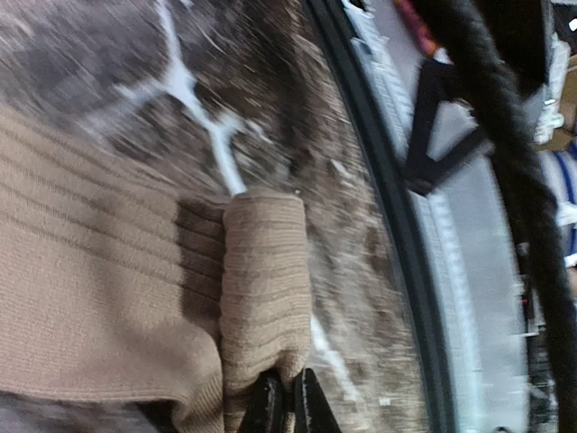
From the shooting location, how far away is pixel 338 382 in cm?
12.6

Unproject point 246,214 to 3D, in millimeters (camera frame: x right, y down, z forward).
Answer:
(-10, -1, 90)

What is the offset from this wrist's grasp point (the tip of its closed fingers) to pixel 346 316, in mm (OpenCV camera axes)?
(29, -7, 49)

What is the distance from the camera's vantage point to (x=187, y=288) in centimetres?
9.1

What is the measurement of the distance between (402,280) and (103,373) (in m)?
0.17

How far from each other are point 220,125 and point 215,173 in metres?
0.02

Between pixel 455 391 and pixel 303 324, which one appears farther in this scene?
pixel 455 391

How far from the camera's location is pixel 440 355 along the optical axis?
0.662 feet

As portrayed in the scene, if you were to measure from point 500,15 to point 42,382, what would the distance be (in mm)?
188

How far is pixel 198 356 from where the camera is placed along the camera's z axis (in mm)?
83

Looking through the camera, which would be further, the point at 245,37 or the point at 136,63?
the point at 245,37

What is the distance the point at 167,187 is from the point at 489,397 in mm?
428

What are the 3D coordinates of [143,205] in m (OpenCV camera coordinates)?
(-0.042, -0.004, 0.088)

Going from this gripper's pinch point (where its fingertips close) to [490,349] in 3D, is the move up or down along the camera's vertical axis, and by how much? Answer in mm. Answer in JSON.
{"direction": "down", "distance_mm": 112}

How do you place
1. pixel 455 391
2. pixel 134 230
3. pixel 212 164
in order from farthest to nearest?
pixel 455 391 → pixel 212 164 → pixel 134 230

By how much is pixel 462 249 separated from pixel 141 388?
1.010 ft

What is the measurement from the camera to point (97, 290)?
0.07m

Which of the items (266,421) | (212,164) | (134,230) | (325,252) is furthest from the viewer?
(325,252)

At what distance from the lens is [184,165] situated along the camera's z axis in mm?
105

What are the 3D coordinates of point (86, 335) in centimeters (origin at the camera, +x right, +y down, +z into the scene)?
(-5.1, 3.1, 6.7)

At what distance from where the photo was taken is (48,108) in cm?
7.5

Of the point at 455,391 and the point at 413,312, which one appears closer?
the point at 413,312

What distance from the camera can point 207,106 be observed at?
118 mm

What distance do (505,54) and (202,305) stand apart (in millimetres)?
154

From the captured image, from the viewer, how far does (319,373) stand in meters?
0.12

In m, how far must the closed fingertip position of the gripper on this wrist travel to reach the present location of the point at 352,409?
0.06

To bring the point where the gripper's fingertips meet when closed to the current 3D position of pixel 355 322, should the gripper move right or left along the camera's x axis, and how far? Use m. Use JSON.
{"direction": "right", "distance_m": 0.034}
